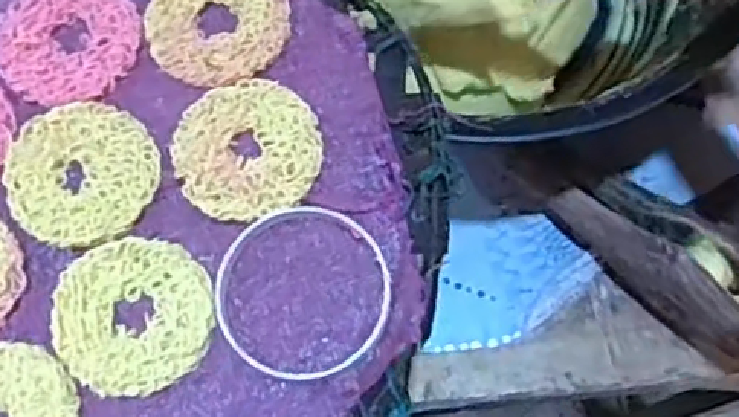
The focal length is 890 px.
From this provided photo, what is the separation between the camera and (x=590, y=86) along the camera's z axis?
705 millimetres

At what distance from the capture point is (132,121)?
49.0 centimetres

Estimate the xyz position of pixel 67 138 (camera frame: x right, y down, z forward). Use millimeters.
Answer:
(-164, -38, 487)

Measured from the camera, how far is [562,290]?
0.668 m

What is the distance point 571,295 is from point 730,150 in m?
0.178

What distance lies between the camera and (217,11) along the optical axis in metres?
0.512

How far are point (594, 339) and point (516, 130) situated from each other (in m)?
0.184

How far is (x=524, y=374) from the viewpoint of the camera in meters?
0.650

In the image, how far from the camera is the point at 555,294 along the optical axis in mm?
667

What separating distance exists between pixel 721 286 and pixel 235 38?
1.208 feet

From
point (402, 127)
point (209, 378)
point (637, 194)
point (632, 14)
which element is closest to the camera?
point (209, 378)

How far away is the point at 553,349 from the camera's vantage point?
2.145 ft

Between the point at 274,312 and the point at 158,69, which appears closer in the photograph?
the point at 274,312

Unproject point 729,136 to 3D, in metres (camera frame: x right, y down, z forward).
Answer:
(0.284, -0.057, 0.698)

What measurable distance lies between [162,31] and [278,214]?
0.429 ft

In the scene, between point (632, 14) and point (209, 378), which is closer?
point (209, 378)

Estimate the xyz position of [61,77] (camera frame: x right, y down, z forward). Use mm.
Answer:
(-172, -74, 500)

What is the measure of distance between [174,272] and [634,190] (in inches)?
14.10

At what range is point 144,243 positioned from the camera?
0.464 m

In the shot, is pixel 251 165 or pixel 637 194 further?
pixel 637 194

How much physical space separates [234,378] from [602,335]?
1.031 ft

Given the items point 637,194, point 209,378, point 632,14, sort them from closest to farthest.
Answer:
point 209,378, point 637,194, point 632,14

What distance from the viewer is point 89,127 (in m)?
0.488
